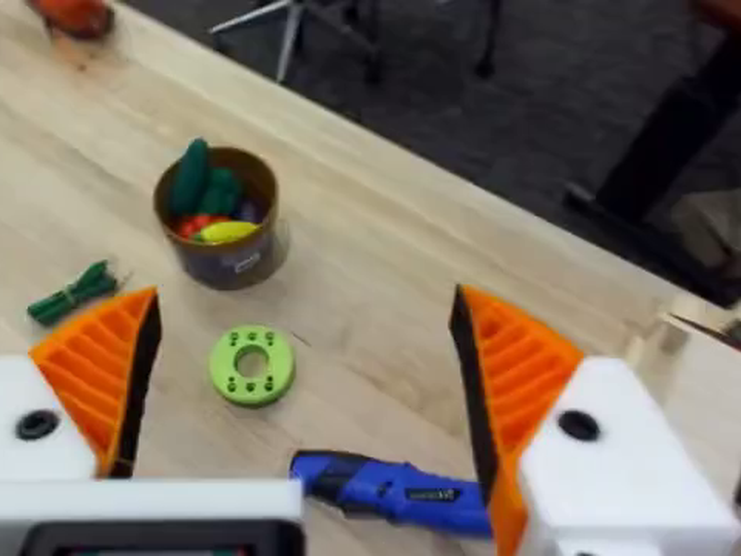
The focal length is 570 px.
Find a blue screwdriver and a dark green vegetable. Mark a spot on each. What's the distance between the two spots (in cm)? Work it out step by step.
Blue screwdriver: pixel (388, 482), depth: about 50.9 cm
Dark green vegetable: pixel (74, 294), depth: about 64.3 cm
Difference in the image plane: about 37.2 cm
Depth difference = 64.3 - 50.9 = 13.4 cm
Distance = sqrt(difference in the image plane^2 + depth difference^2) = sqrt(37.2^2 + 13.4^2) = 39.5 cm
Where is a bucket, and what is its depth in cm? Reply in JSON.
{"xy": [218, 218], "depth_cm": 65.0}
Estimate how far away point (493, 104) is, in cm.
214.7
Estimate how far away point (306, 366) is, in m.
0.613
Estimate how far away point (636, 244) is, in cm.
172.6
